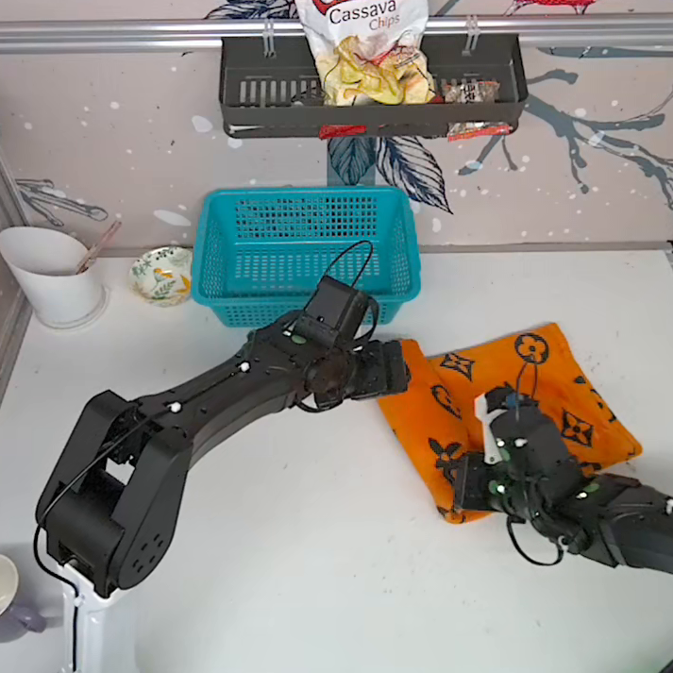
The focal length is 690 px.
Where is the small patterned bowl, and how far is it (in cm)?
(163, 277), 118.9 cm
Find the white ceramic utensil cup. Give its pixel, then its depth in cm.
(55, 269), 110.8 cm
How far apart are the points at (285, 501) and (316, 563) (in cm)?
10.1
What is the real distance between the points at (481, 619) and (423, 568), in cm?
9.0
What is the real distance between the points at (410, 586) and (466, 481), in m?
0.169
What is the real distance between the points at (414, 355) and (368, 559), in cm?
29.8
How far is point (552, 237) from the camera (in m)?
1.276
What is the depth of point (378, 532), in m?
0.907
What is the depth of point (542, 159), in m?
1.170
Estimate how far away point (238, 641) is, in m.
0.834
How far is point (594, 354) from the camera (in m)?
1.093
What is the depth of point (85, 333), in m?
1.128
